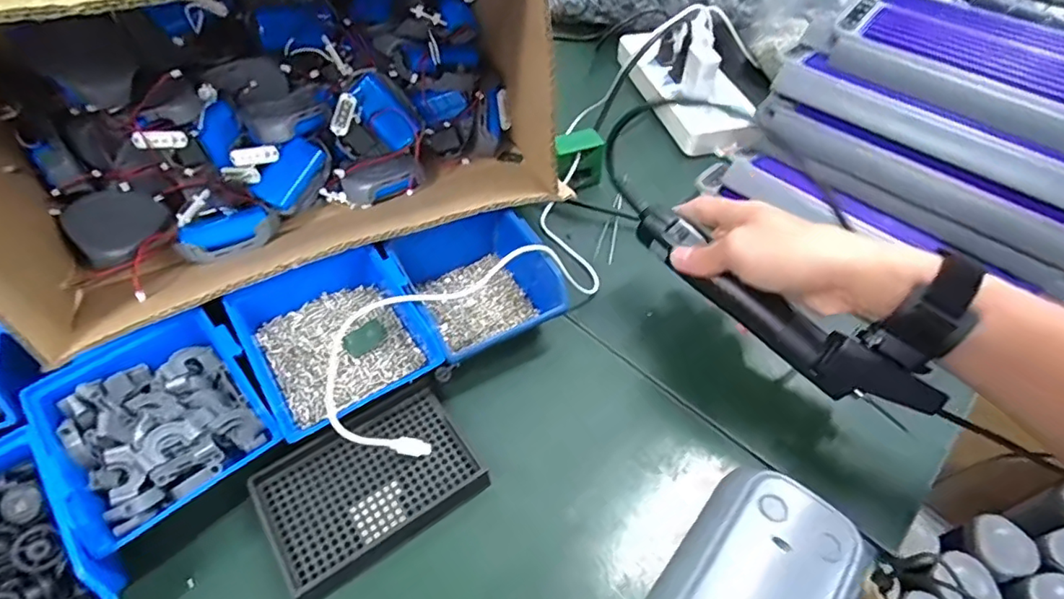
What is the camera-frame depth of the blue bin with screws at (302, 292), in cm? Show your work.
Edge pixels: (251, 369), (407, 290)
Actual span across the line of sight ≈ 13.2 cm
Apparent span = √((407 - 251)² + (369 - 290)²) = 175 px
Focal length ≈ 560 px
Depth = focal length · actual span / apparent span = 560 · 13.2 / 175 = 42.2 cm
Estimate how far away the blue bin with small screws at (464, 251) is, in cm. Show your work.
Edge pixels: (423, 320), (552, 260)
Actual span across the line of sight ≈ 12.0 cm
Apparent span = √((552 - 423)² + (320 - 260)²) = 142 px
Depth = focal length · actual span / apparent span = 560 · 12.0 / 142 = 47.3 cm
